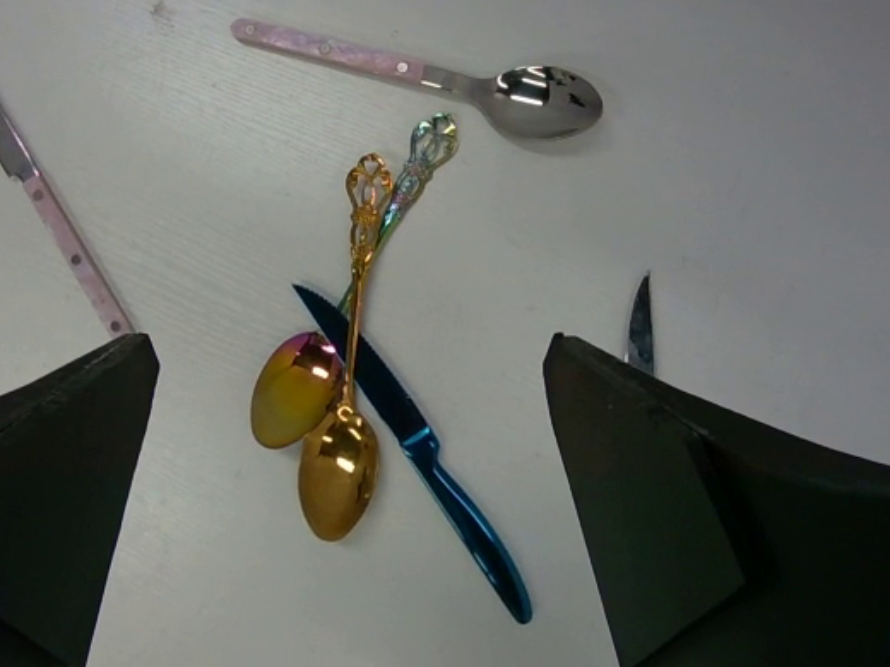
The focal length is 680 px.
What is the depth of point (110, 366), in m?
0.12
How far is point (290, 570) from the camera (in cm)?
37.0
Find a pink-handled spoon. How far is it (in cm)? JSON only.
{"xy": [385, 62], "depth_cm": 38.1}
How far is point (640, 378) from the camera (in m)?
0.11
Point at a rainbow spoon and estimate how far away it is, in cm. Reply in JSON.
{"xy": [291, 387], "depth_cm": 35.6}
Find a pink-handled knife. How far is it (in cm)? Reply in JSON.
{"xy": [43, 199], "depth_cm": 39.9}
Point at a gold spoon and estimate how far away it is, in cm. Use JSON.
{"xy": [339, 464], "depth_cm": 35.1}
